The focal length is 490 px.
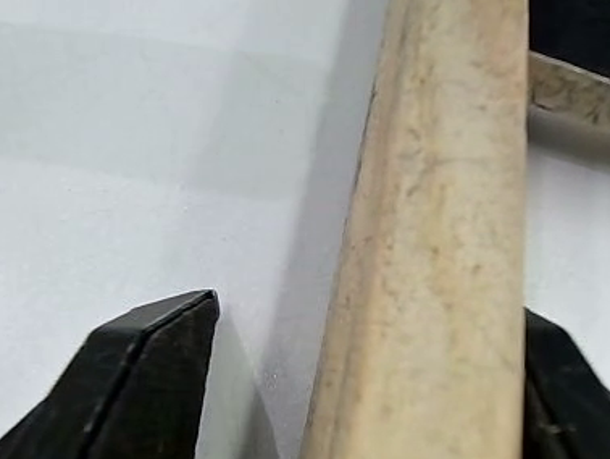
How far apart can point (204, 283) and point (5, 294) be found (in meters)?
0.041

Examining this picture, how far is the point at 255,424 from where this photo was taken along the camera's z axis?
9.1 centimetres

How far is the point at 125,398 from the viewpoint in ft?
0.205

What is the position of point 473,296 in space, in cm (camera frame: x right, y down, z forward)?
(2.2, 0.9, 6.2)

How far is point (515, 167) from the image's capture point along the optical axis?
0.241ft

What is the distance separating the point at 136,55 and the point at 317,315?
0.271 feet

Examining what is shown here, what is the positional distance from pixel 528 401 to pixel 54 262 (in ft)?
0.316

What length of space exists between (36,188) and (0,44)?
4.6 centimetres

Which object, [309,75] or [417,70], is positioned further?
[309,75]

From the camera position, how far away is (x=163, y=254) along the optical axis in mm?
108

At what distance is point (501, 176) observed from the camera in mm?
72

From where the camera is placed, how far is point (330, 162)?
11.7 cm

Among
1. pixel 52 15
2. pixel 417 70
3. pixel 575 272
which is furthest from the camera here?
pixel 52 15

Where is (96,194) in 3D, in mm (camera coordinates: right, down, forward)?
(-47, -7, 115)

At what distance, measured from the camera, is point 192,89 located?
0.127 m

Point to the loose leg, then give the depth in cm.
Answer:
(447, 181), 7.1 cm

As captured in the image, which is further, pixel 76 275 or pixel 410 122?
pixel 76 275

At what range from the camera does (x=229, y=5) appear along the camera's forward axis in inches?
5.46
